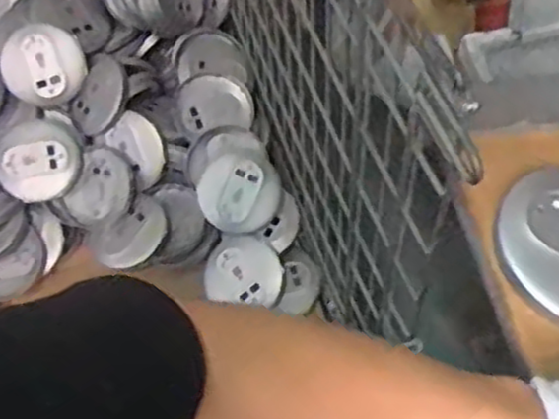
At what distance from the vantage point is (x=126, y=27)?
1.204 m

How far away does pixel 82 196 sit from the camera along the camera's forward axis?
1.168 meters

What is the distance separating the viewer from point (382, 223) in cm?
74.9

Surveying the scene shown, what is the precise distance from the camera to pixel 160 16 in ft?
4.026

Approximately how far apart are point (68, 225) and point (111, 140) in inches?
5.75

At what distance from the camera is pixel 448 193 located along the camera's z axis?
56.8 centimetres

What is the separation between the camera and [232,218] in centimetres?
115.9

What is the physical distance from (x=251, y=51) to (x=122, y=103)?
221 mm

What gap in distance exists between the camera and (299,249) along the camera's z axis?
1.200 meters

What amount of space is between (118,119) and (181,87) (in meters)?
0.118

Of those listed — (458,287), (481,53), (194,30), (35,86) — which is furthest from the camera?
(194,30)

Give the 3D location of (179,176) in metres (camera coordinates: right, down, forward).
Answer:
(-0.156, -0.051, 1.183)

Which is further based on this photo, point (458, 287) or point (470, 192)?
point (458, 287)

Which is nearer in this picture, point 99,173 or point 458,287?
point 458,287

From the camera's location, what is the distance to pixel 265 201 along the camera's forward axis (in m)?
1.165

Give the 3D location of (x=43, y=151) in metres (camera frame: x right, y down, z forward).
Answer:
(-0.349, -0.086, 1.117)

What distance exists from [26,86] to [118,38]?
17.5 cm

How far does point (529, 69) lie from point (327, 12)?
198 mm

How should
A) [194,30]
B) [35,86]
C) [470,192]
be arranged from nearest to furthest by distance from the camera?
[470,192]
[35,86]
[194,30]

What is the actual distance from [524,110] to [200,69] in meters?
0.666

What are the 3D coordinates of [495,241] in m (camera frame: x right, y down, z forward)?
(0.156, 0.023, 0.542)

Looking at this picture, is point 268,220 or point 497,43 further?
point 268,220

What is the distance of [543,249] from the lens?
1.771 ft
